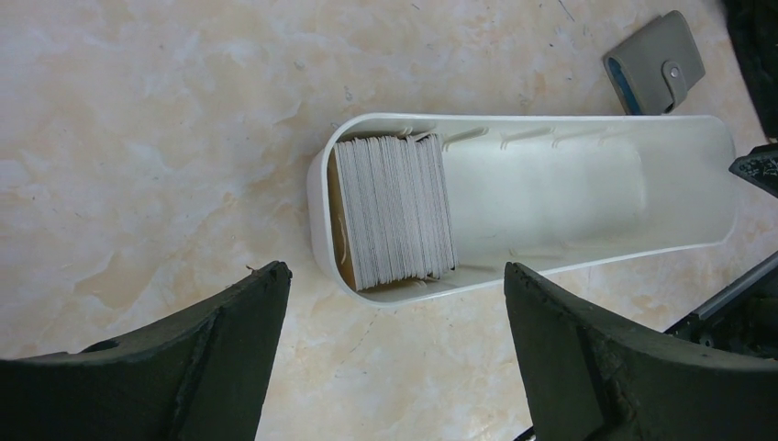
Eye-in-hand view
Relative to the white tray @ <582, 190>, is steering to the right a move toward or away from it?
toward
To centre the white tray @ <582, 190> in the photo, should the camera be panned right or left?
right
